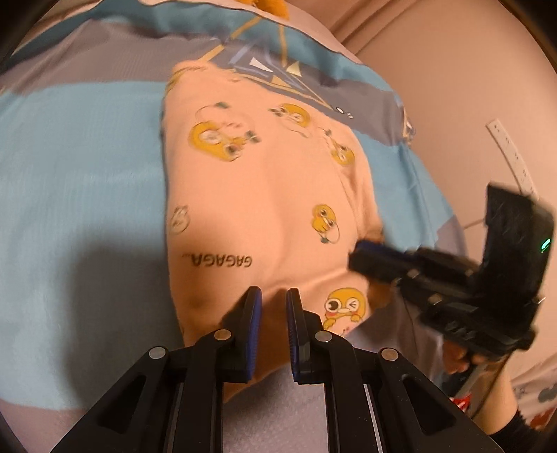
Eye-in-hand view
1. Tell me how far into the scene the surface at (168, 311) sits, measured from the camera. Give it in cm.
Approx. 9.0cm.
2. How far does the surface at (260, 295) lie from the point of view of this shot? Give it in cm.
Approx. 10.0cm.
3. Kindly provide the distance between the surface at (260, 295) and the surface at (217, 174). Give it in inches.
Approx. 2.6in.
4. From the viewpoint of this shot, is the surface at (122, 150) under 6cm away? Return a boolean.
False
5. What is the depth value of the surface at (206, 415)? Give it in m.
Approx. 0.038m.
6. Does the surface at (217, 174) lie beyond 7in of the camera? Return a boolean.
False
